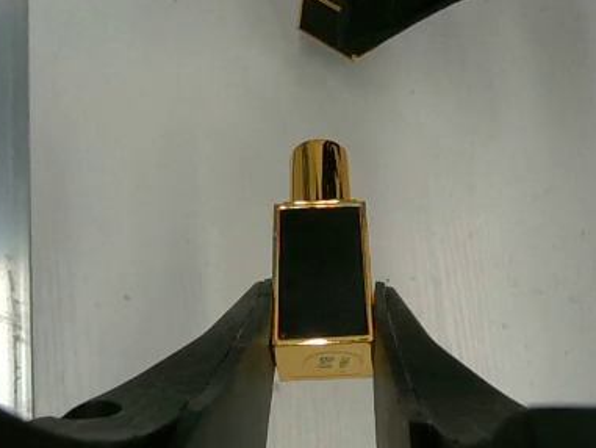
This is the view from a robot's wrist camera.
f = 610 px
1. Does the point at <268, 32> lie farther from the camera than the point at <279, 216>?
Yep
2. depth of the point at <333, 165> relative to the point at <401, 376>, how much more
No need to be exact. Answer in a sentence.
The extra depth of the point at <333, 165> over the point at <401, 376> is 7 cm.
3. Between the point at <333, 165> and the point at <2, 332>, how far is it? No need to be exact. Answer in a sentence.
The direct distance between the point at <2, 332> and the point at <333, 165> works out to 20 cm.
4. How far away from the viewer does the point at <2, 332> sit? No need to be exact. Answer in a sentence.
The distance between the lens and the point at <2, 332> is 28 cm.
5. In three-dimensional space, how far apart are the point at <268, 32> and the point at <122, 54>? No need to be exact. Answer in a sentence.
The point at <122, 54> lies at a distance from the point at <268, 32> of about 8 cm.
